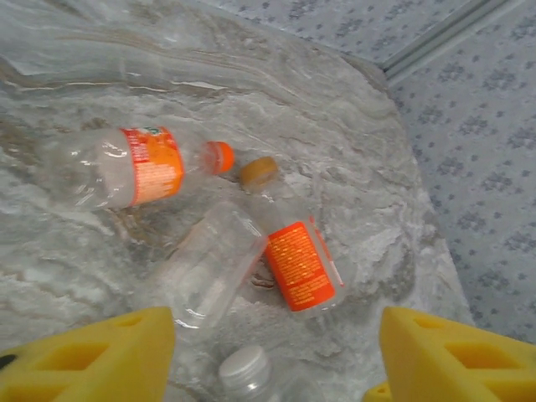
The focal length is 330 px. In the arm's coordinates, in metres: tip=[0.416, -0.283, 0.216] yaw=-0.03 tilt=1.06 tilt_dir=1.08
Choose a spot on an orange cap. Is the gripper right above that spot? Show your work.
Orange cap: pixel (224, 157)
Where the gripper would land: (106, 344)
Gap right in the image ≈ 0.061 m
Gap up in the image ≈ 0.163 m
Image right, in the arm's axes = (cos(yaw), sin(yaw)) = (cos(-0.03), sin(-0.03)) = (1.000, -0.030)
Image up, in the arm's axes = (-sin(yaw), cos(yaw)) = (0.030, 1.000)
Move = gap right · image right + gap up · image up = 0.061 · (1.000, -0.030) + 0.163 · (0.030, 1.000) = (0.066, 0.161) m
New position = tip + move = (0.416, -0.283) + (0.066, 0.161) = (0.482, -0.122) m
Length of the move = √(0.066² + 0.161²) = 0.174 m
Lined up (within 0.02 m)? 0.174 ≥ 0.02, so no
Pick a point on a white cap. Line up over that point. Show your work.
White cap: pixel (242, 368)
Where the gripper would land: (106, 344)
Gap right in the image ≈ 0.095 m
Gap up in the image ≈ -0.015 m
Image right, in the arm's axes = (cos(yaw), sin(yaw)) = (cos(-0.03), sin(-0.03)) = (1.000, -0.030)
Image up, in the arm's axes = (-sin(yaw), cos(yaw)) = (0.030, 1.000)
Move = gap right · image right + gap up · image up = 0.095 · (1.000, -0.030) + (-0.015) · (0.030, 1.000) = (0.095, -0.018) m
New position = tip + move = (0.416, -0.283) + (0.095, -0.018) = (0.511, -0.301) m
Length of the move = √(0.095² + (-0.018)²) = 0.097 m
Lined up already (within 0.02 m)? 0.097 ≥ 0.02, so no
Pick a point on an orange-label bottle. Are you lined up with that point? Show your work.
Orange-label bottle: pixel (301, 264)
Where the gripper would land: (106, 344)
Gap right in the image ≈ 0.142 m
Gap up in the image ≈ 0.071 m
Image right, in the arm's axes = (cos(yaw), sin(yaw)) = (cos(-0.03), sin(-0.03)) = (1.000, -0.030)
Image up, in the arm's axes = (-sin(yaw), cos(yaw)) = (0.030, 1.000)
Move = gap right · image right + gap up · image up = 0.142 · (1.000, -0.030) + 0.071 · (0.030, 1.000) = (0.144, 0.067) m
New position = tip + move = (0.416, -0.283) + (0.144, 0.067) = (0.560, -0.216) m
Length of the move = √(0.144² + 0.067²) = 0.159 m
Lined up (within 0.02 m)? 0.159 ≥ 0.02, so no
